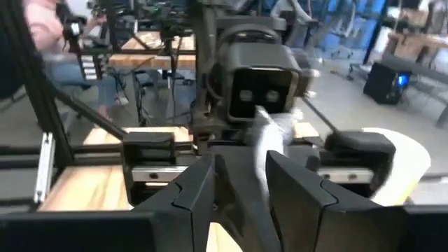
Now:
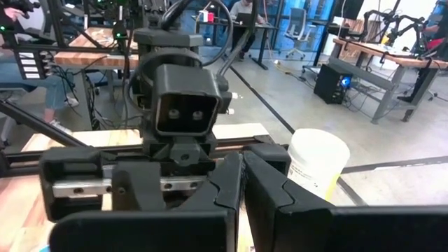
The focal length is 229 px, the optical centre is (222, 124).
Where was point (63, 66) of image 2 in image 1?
[116, 67]
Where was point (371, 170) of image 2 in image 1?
[434, 182]
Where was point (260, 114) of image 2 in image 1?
[304, 115]
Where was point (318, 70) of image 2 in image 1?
[368, 68]
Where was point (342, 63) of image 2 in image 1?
[399, 59]
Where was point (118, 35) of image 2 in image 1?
[167, 36]
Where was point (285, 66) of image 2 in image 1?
[331, 65]
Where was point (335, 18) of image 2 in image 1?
[391, 9]
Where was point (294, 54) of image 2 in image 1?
[340, 52]
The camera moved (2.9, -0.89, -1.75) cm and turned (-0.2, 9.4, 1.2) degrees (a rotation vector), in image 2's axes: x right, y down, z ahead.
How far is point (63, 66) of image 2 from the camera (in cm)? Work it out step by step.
Match in image 1: (116, 67)
Lens distortion: small
Without the rotation = (116, 67) rotated by (0.2, -9.4, -1.2) degrees = (65, 63)
Disparity in y = 63 - 66 = -3 px, too small to triangulate
Depth ≈ 137.8 cm
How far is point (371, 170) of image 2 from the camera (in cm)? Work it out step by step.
Match in image 1: (434, 182)
Lens distortion: small
Without the rotation = (434, 182) rotated by (0.2, -9.4, -1.2) degrees = (374, 171)
Disparity in x = 374 - 371 = 3 px, too small to triangulate
Depth ≈ 210.0 cm
